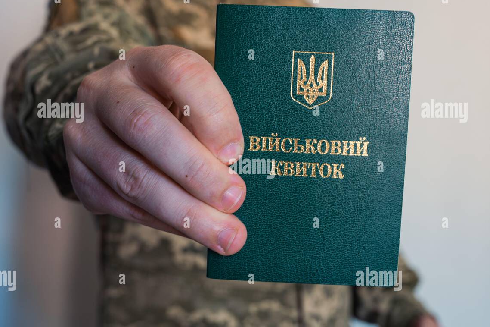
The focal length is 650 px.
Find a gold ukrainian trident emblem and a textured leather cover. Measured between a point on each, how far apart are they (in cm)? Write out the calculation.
Gold ukrainian trident emblem: at (311, 78), depth ≈ 29.1 cm
Textured leather cover: at (337, 119), depth ≈ 29.4 cm
Difference in the image plane ≈ 2.2 cm
Depth difference = 29.4 − 29.1 = 0.3 cm
Distance = √(difference in the image plane² + depth difference²) = √(2.2² + 0.3²) = 2.2 cm
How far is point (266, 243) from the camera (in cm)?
30.1
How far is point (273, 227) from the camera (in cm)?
30.1
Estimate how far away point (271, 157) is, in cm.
29.6
